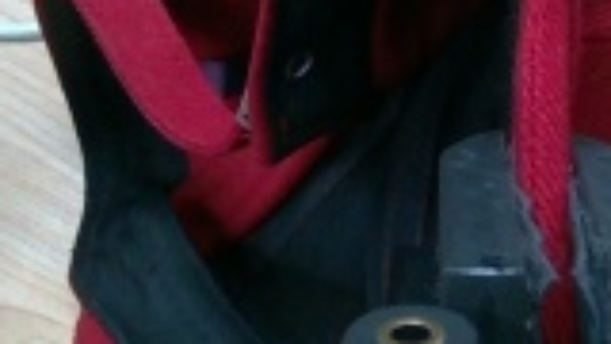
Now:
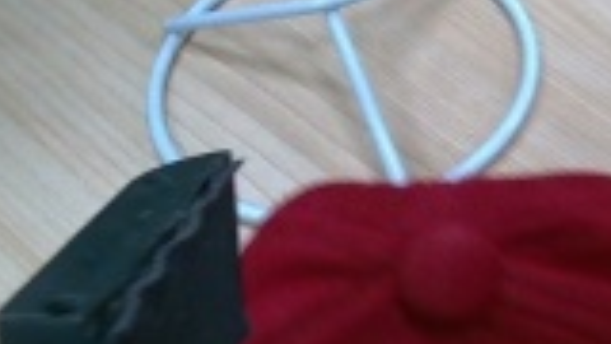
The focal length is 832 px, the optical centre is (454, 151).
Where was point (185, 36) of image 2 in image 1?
out of view
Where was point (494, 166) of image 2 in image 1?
out of view
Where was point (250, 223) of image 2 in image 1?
out of view
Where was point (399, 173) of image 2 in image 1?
out of view
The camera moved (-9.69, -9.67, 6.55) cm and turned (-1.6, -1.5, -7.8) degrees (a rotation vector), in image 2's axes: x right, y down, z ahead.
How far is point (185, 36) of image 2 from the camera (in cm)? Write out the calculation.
In image 1: out of view, so can't triangulate
Estimated depth ≈ 30.5 cm
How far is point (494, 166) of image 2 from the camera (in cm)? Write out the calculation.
In image 1: out of view, so can't triangulate
Estimated depth ≈ 26.0 cm
